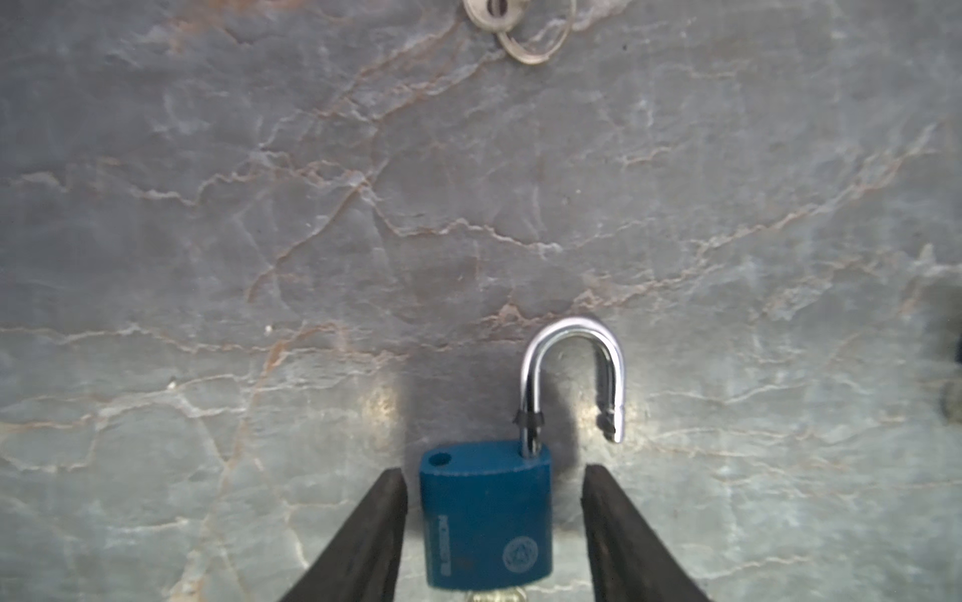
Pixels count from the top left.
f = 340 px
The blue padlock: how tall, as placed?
18 mm
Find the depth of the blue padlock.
89 mm
